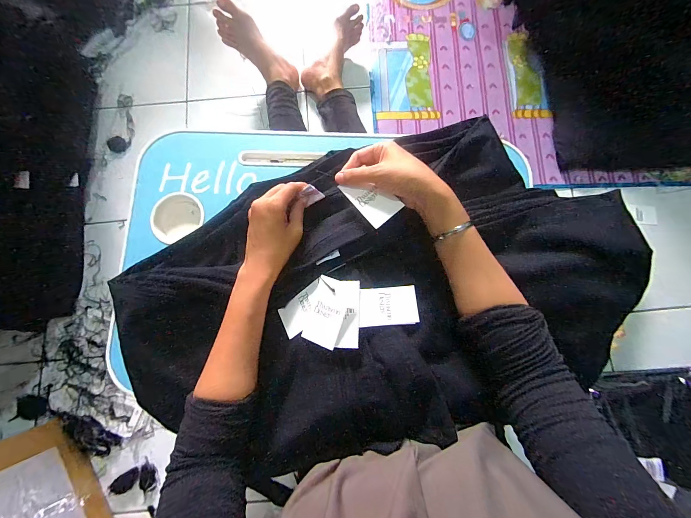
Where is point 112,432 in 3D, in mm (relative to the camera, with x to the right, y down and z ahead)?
(-464, 346, 583)

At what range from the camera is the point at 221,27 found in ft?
2.112

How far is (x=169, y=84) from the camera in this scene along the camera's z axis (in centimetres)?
75.8

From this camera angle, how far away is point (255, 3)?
31.46 inches

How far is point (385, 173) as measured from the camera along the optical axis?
0.342m

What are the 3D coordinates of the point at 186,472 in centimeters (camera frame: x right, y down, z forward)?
(-15.9, 21.5, 29.4)

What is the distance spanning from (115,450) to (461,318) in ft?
2.355

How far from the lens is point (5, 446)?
1.655 feet

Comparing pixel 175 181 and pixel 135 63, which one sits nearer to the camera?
pixel 175 181

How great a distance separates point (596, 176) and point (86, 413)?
49.09 inches

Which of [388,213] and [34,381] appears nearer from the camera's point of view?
[388,213]

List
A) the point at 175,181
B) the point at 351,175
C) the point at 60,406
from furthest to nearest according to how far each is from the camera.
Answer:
the point at 60,406 → the point at 175,181 → the point at 351,175

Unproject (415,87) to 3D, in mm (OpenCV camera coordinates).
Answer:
(173, -427, 727)

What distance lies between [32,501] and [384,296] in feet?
1.830

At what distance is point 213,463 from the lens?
0.996ft

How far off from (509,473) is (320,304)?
238 mm

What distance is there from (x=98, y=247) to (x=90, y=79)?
0.426 metres

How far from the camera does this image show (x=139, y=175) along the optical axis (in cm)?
43.7

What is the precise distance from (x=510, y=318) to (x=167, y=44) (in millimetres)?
1010

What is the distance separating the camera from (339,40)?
26.58 inches

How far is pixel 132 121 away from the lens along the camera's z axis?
0.731 metres

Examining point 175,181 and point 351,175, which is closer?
point 351,175

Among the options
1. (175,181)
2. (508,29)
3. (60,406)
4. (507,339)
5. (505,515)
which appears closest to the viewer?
(505,515)
